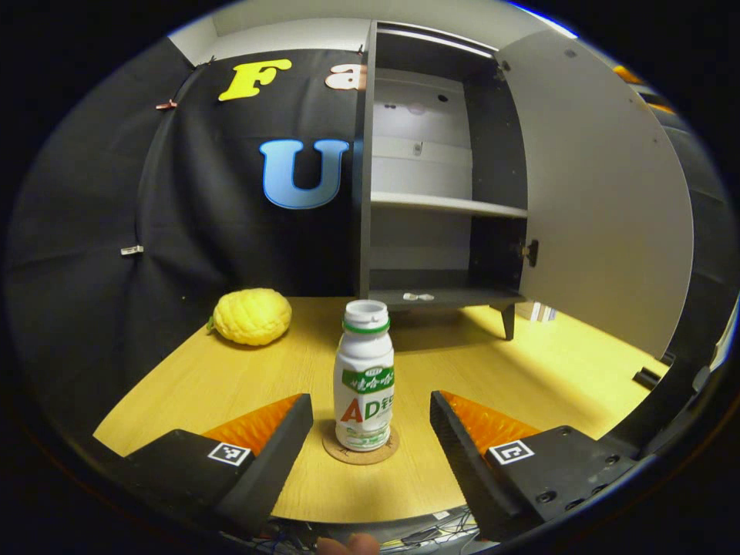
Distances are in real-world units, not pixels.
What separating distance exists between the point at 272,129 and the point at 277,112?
7.8 cm

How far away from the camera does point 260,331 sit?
0.434 meters

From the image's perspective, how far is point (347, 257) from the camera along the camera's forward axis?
729 millimetres

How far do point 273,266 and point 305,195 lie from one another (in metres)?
0.258

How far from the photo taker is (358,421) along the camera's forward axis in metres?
0.204

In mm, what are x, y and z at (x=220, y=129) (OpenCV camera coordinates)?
(-476, -537, 539)

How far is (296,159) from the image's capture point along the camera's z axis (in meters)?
0.622

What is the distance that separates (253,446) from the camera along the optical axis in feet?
0.245

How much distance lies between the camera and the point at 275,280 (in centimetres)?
71.8

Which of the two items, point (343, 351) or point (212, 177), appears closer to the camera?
point (343, 351)

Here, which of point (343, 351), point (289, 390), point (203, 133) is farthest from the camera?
point (203, 133)

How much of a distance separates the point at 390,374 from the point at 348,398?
47 millimetres

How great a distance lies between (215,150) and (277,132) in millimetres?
212

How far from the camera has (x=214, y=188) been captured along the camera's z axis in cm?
60.2

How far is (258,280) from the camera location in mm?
710

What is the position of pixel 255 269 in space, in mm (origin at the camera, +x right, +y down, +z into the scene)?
(-350, -29, 698)

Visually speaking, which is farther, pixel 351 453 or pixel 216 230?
pixel 216 230

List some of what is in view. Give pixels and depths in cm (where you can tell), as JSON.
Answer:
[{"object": "light wooden tabletop", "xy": [556, 354]}, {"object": "bumpy yellow citrus-like fruit", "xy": [252, 316], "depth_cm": 42.5}, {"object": "round brown cork coaster", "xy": [361, 457]}, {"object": "grey cabinet", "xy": [444, 204]}]
